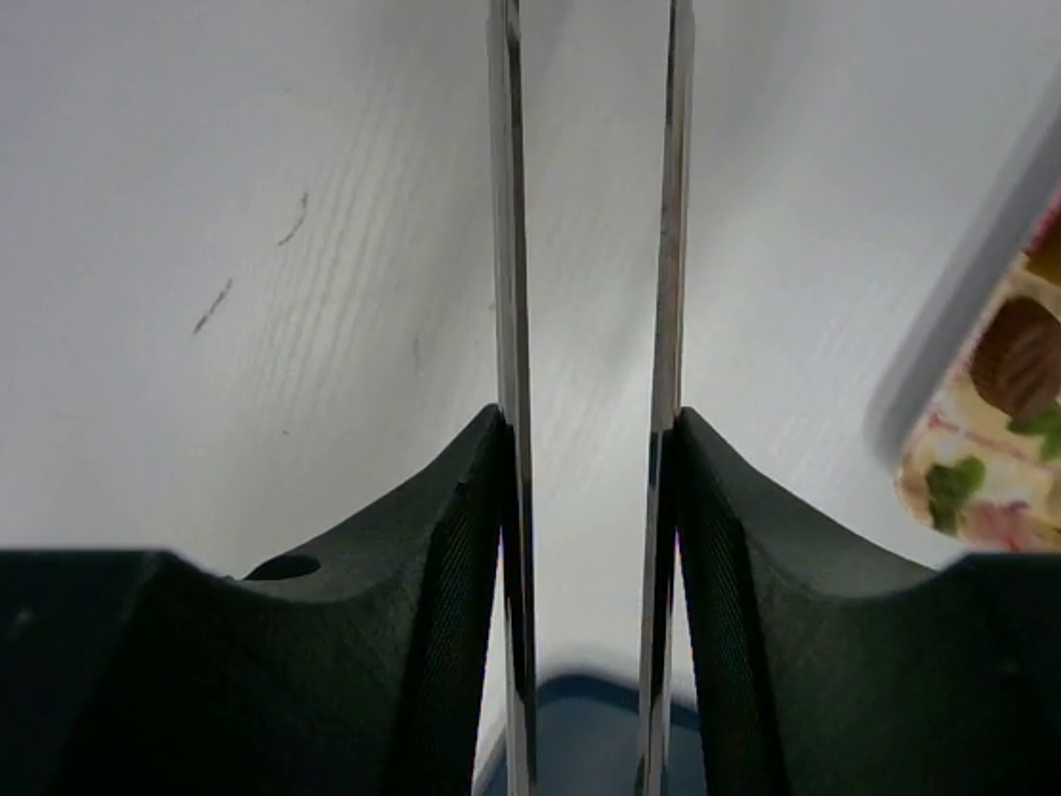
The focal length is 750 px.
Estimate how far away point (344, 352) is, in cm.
23.8
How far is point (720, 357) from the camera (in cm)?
23.8
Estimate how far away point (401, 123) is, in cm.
21.2
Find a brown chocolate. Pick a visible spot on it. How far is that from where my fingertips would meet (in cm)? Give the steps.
Where the fingertips would meet: pixel (587, 434), depth ≈ 14.9 cm
Brown chocolate: pixel (1025, 348), depth ≈ 21.8 cm
Ahead = object depth − fingertip depth = 21.8 − 14.9 = 6.9 cm
Right of the fingertips ≈ 12.7 cm
Down from the fingertips ≈ -1.6 cm
Distance = √(ahead² + right² + down²) = √(6.9² + 12.7² + (-1.6)²) = 14.5 cm
